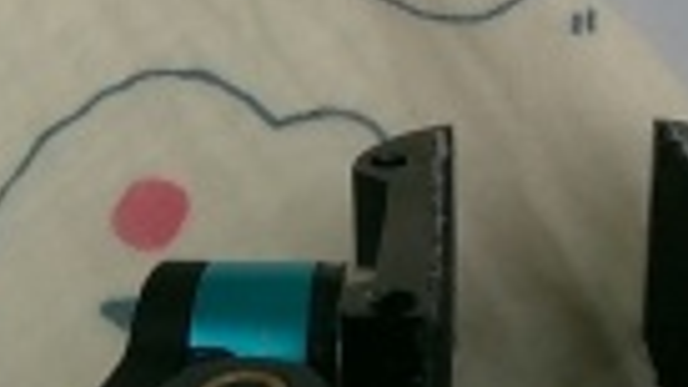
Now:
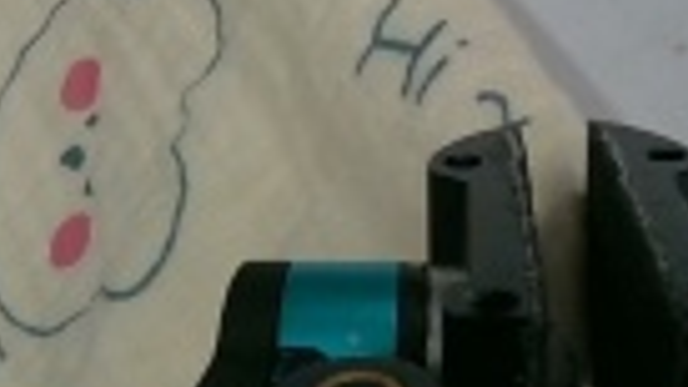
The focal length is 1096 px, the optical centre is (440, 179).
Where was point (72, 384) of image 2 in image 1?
out of view
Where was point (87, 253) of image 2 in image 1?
out of view
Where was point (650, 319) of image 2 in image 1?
on the gripper
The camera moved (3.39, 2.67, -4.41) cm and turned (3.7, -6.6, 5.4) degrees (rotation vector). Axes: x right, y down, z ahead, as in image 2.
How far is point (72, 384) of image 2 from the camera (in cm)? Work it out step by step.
In image 1: out of view, so can't triangulate
Depth by eye ≈ 13.7 cm
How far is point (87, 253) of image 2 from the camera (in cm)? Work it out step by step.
In image 1: out of view, so can't triangulate
Depth by eye ≈ 15.3 cm
